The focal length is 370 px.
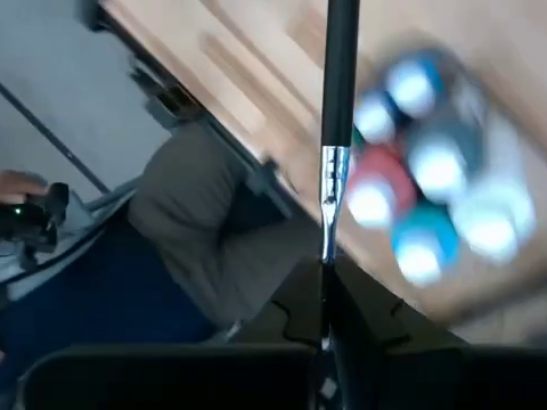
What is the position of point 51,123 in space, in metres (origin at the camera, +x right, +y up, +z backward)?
(-1.207, 0.445, -2.057)

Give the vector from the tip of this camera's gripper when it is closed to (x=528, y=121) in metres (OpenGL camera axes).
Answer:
(0.213, 0.094, -0.211)

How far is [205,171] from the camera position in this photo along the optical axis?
2.826 ft

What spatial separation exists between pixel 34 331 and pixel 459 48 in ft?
3.181

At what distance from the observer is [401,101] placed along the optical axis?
0.274 m

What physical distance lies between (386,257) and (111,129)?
175.1 centimetres

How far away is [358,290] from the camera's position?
0.079 metres

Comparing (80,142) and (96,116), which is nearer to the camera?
(96,116)

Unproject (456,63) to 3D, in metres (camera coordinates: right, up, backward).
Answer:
(0.165, 0.128, -0.325)

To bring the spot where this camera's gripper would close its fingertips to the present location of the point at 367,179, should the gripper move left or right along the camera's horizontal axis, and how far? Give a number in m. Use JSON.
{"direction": "right", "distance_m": 0.052}

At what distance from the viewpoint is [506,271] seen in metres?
0.392

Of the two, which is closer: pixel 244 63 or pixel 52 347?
pixel 244 63

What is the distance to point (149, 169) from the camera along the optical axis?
2.998 feet

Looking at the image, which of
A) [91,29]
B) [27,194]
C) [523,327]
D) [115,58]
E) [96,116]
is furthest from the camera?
[96,116]

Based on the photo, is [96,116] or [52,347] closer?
[52,347]

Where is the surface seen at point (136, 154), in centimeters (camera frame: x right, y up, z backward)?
(-67.9, 25.2, -186.2)

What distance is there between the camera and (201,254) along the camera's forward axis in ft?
3.064

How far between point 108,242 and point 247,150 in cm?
63.5

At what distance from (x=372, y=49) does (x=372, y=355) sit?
347 millimetres

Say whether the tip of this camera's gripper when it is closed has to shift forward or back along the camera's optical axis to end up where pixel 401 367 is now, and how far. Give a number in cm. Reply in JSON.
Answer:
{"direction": "back", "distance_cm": 5.7}

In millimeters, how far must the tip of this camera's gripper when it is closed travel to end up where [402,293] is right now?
401

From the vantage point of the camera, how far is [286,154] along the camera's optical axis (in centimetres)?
45.0

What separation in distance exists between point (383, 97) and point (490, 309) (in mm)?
296

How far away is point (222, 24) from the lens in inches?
16.09

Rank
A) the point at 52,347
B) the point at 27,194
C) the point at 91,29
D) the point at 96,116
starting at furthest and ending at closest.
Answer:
the point at 96,116
the point at 52,347
the point at 27,194
the point at 91,29

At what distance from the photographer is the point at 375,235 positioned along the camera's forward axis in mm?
446

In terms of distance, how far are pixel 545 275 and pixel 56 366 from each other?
46.1cm
